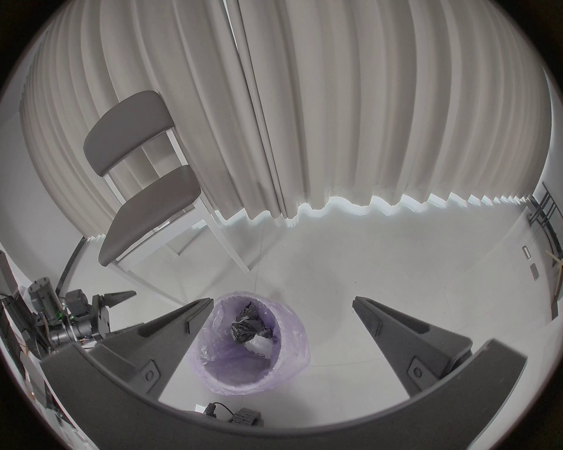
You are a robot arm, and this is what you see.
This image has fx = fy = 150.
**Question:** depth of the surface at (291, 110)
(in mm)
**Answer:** Approx. 485 mm

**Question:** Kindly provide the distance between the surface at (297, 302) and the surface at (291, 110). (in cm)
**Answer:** Approx. 73.0 cm

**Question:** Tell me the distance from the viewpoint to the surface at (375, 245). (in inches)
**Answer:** Approx. 24.5 in

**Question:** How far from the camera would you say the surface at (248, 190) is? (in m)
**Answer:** Approx. 0.759 m

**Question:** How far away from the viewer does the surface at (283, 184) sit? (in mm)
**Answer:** Approx. 651 mm

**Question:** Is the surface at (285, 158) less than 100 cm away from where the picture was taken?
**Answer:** Yes

